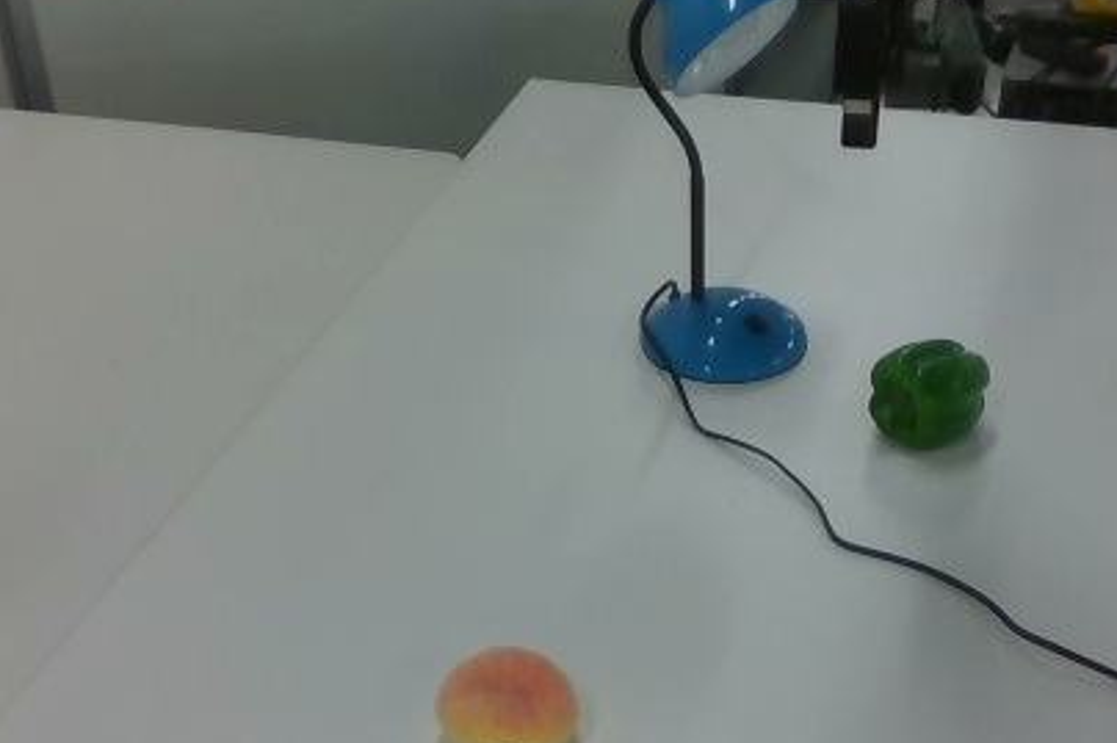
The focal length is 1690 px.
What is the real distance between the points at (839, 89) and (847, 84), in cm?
0.6
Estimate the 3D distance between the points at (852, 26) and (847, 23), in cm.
0.4
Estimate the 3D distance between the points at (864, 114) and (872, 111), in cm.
0.8
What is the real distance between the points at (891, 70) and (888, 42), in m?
0.101
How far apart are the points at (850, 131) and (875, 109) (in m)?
0.019
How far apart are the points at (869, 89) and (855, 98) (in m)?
0.025
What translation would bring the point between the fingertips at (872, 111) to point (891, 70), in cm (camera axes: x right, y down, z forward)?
1.8, -3.3, 2.4
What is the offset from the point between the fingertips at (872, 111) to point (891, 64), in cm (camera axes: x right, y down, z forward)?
1.7, -3.6, 2.2
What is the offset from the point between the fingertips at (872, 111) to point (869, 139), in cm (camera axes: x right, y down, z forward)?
-1.0, 2.7, -4.1
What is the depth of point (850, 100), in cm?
102.2
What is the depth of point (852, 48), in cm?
98.5
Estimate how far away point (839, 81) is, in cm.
99.8
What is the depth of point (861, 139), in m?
1.037
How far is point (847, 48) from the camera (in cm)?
98.7
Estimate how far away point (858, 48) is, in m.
0.984
